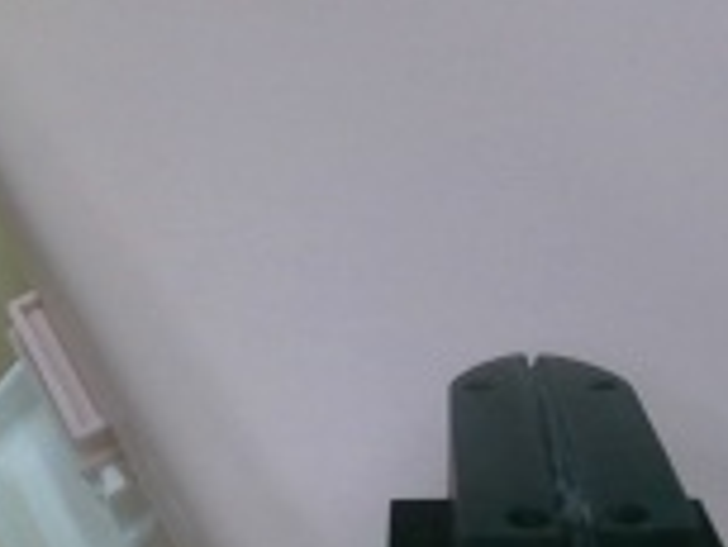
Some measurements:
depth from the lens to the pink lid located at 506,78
around 160 millimeters

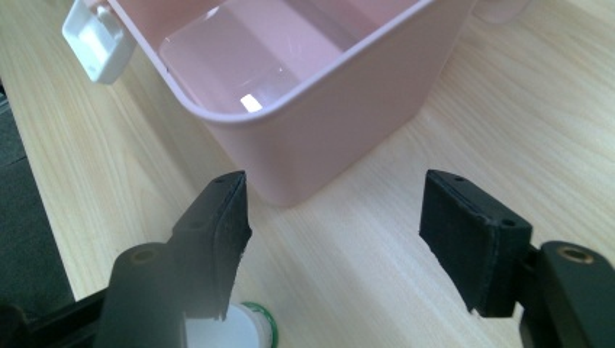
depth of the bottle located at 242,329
around 147 millimeters

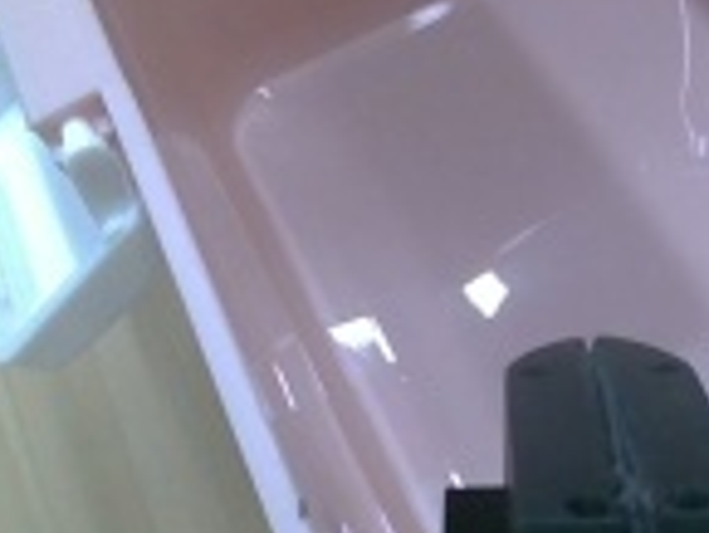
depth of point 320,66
around 277 millimeters

